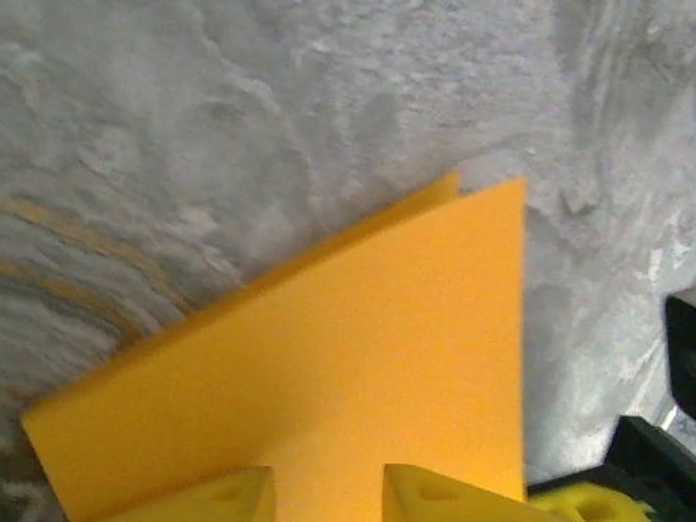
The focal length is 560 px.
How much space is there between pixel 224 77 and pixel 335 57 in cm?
2.2

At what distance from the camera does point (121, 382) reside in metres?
0.07

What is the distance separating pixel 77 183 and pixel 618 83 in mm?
186

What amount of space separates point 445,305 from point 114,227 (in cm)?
7.3

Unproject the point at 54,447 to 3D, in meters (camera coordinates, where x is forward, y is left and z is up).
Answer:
(0.065, 0.036, -0.023)

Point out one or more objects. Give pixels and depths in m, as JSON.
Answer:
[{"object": "paper", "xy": [340, 357], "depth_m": 0.099}]

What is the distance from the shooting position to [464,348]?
12.8 centimetres

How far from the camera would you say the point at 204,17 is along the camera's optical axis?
6.9 centimetres

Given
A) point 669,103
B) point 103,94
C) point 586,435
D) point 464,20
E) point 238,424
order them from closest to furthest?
1. point 103,94
2. point 238,424
3. point 464,20
4. point 669,103
5. point 586,435

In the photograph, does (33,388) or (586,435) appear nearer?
(33,388)

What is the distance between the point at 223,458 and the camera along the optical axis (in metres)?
0.08

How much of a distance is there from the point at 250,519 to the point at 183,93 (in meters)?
0.05

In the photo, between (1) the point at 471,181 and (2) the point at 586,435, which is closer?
(1) the point at 471,181

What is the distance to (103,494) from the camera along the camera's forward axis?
71 millimetres

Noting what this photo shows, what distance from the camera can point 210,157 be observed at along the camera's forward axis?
2.97 inches

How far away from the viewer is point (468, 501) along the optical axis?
7.4cm

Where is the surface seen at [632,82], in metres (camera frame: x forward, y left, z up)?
(0.206, -0.101, 0.063)

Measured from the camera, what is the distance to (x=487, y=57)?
0.12 meters
